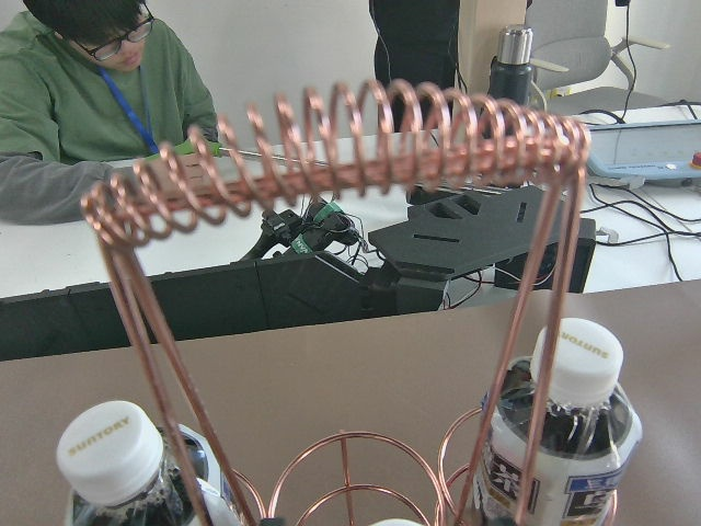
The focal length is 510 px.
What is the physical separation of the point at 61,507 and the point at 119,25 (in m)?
0.863

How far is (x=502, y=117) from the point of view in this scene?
0.095 metres

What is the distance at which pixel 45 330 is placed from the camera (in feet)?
1.696

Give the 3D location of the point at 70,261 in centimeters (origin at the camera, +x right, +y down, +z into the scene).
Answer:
(-44.2, -0.7, 80.3)

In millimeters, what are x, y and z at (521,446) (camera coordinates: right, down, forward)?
(67, 71, 200)

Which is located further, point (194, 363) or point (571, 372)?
point (194, 363)

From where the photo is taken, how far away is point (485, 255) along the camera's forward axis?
1.775ft

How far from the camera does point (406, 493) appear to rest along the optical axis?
36.8cm

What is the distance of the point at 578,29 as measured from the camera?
209.3 centimetres

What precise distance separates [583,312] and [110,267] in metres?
0.498

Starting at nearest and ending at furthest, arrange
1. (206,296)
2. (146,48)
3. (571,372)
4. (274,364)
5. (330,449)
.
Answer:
(571,372) < (330,449) < (274,364) < (206,296) < (146,48)

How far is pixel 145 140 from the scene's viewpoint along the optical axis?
1224 millimetres

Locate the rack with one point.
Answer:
(362, 137)

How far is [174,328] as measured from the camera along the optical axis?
544 mm

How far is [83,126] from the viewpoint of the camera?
1.102 metres

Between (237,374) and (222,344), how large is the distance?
0.043m

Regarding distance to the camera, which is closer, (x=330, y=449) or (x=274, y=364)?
(x=330, y=449)

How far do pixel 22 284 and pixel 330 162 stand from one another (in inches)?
32.55
